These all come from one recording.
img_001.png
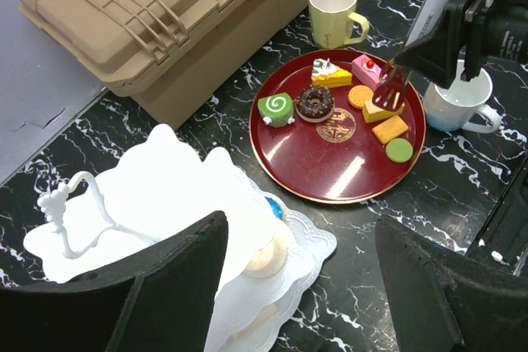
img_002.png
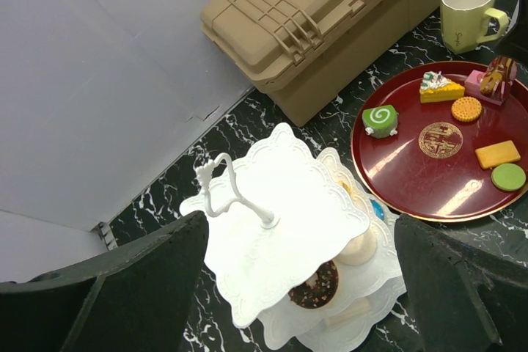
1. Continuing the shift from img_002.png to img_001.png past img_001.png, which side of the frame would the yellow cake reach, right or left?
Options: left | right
left
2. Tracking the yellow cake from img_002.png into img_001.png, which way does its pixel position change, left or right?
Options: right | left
left
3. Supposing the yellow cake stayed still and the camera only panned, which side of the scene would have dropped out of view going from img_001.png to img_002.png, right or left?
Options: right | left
right
